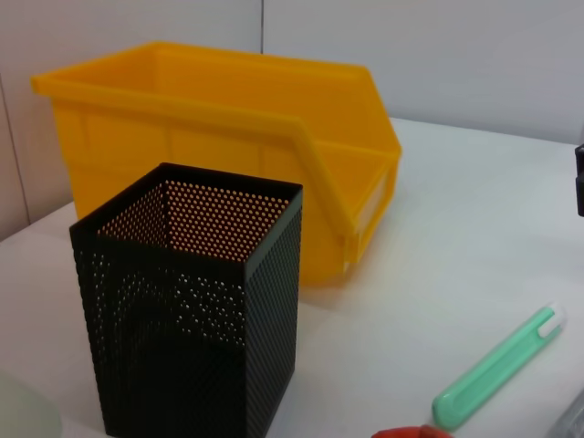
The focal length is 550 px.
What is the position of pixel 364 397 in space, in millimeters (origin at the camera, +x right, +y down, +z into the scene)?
(40, 89, 281)

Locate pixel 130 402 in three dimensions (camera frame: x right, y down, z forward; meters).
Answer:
(-0.067, 0.078, 0.241)

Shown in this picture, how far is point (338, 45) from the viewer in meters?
0.686

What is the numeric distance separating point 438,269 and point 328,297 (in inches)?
3.43

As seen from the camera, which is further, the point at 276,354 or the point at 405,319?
the point at 405,319

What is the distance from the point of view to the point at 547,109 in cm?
63.7

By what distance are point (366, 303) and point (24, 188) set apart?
0.272 meters

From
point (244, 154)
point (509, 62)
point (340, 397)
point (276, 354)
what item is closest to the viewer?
point (276, 354)

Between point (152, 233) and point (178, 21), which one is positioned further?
point (178, 21)

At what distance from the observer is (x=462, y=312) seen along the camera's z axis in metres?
0.345

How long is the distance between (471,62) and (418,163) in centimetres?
17.1

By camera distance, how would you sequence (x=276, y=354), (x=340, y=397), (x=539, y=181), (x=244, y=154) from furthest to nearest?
(x=539, y=181), (x=244, y=154), (x=340, y=397), (x=276, y=354)

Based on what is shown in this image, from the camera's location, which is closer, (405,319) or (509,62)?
(405,319)

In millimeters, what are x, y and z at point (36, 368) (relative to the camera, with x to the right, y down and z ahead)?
(-130, 77, 293)

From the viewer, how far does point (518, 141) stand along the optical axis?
24.44 inches

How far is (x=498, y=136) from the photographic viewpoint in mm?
634

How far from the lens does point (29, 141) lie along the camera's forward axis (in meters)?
0.422

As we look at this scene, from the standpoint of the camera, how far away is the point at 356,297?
35.7cm

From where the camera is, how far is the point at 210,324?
8.13 inches

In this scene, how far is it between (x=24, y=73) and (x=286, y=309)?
11.07 inches

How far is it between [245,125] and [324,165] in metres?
0.049

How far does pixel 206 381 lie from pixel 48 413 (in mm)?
97

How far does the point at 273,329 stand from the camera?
239 millimetres
